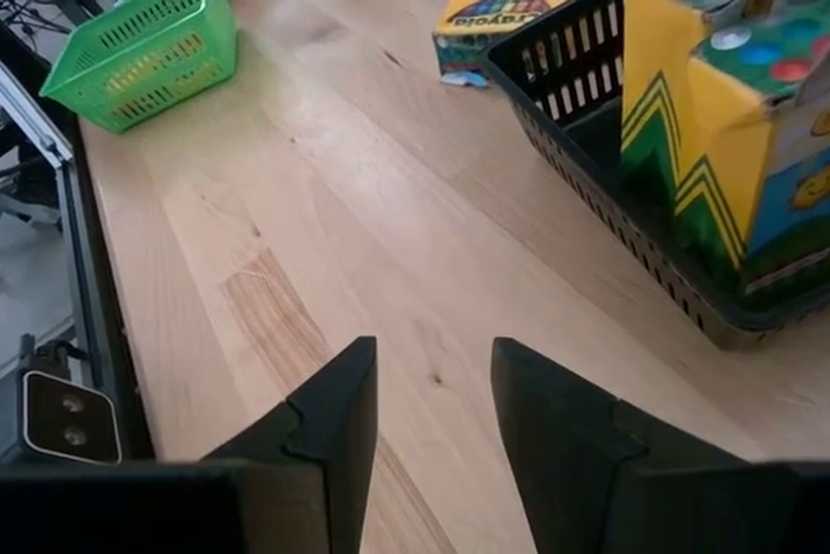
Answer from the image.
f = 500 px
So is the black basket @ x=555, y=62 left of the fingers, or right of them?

Right, that's it.

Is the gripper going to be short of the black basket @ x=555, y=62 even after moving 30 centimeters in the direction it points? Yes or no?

no

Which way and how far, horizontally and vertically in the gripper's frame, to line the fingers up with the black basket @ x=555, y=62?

Move 6.1 centimeters to the right and 6.6 centimeters up.

